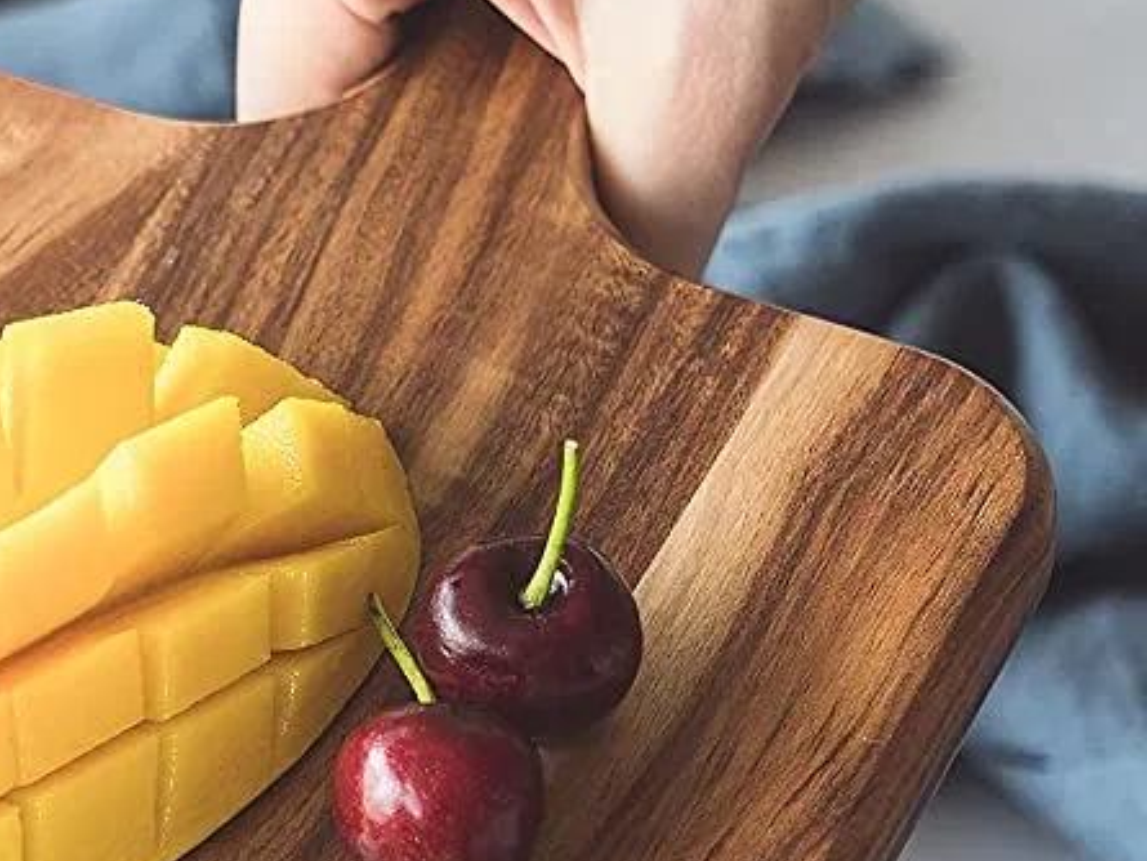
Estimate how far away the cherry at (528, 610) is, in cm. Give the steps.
Edges: (581, 465), (413, 642)
Real span ≈ 2.9 cm
Apparent span = sqrt((581 - 413)^2 + (642 - 465)^2) = 244 px
Focal length ≈ 6230 px
Depth = focal length * real span / apparent span = 6230 * 2.9 / 244 = 74.0 cm
